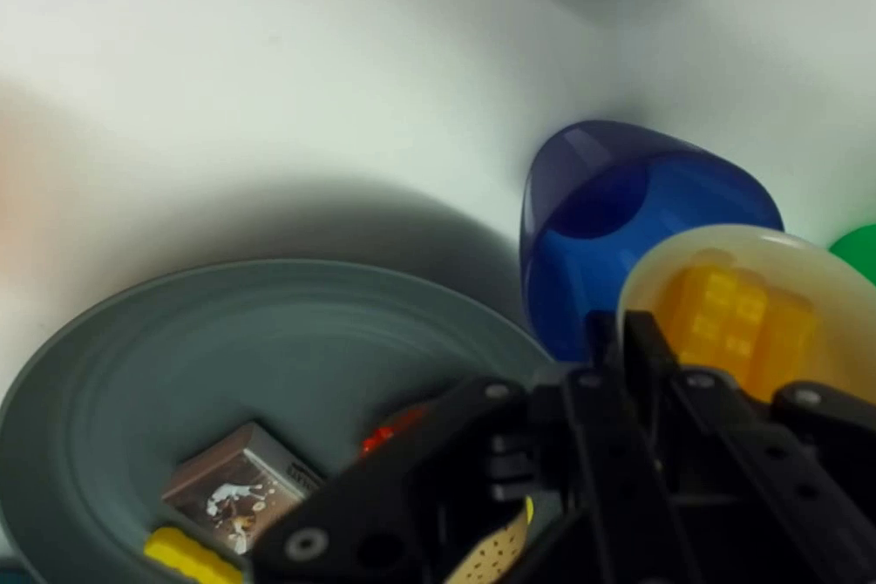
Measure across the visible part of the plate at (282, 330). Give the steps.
Actual span ≈ 19.5 cm
Edge pixels: (0, 522), (423, 281)
Span in the image = √((423 − 0)² + (522 − 281)²) = 487 px
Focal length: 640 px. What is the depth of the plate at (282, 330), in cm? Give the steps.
Depth = focal length × actual span / span in the image = 640 × 19.5 / 487 = 25.6 cm
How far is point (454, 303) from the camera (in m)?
0.241
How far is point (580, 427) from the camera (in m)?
0.105
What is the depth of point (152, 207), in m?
0.243
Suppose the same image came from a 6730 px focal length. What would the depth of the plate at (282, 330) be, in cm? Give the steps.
Depth = focal length × actual span / span in the image = 6730 × 19.5 / 487 = 269.5 cm
